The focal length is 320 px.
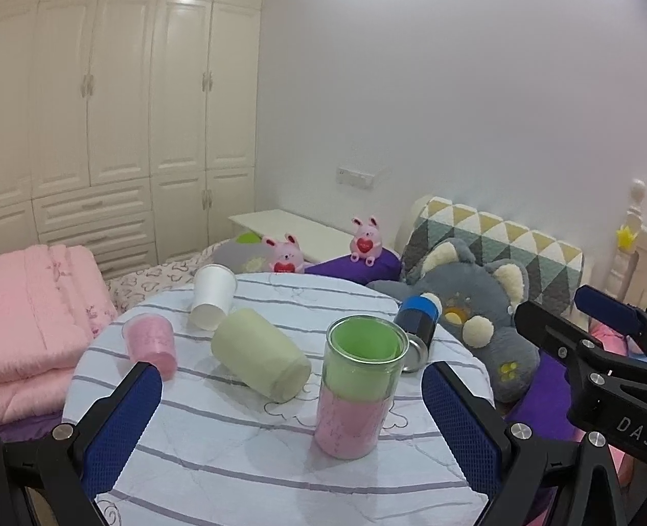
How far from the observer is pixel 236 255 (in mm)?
1394

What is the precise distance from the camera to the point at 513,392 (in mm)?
659

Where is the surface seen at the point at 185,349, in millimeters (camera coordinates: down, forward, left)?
(117, 385, 185)

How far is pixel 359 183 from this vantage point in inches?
61.78

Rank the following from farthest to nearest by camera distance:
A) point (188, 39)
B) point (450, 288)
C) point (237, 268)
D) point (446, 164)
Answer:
point (188, 39) > point (237, 268) > point (446, 164) > point (450, 288)

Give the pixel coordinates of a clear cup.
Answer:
(355,389)

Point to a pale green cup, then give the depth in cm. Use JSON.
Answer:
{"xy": [260, 353], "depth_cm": 32.2}

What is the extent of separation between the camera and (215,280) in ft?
1.488

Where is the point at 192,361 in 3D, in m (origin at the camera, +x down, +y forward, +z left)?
(0.127, 0.367, 0.167)

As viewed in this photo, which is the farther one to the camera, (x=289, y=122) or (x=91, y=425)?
(x=289, y=122)

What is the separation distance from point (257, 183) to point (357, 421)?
216.9cm

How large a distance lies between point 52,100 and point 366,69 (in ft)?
5.631

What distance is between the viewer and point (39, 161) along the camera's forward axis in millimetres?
1155

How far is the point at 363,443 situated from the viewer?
0.840ft

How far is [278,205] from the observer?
2.107m

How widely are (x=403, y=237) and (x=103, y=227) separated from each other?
5.539 feet

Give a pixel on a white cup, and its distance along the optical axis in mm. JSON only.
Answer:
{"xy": [210, 295], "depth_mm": 427}

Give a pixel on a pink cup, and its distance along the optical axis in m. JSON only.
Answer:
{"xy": [149, 343], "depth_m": 0.313}

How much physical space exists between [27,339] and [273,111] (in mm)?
1896

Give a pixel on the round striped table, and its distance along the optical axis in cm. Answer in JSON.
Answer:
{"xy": [245, 488], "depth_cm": 21.9}

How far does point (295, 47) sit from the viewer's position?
161.8cm

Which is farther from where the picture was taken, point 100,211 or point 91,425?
point 100,211
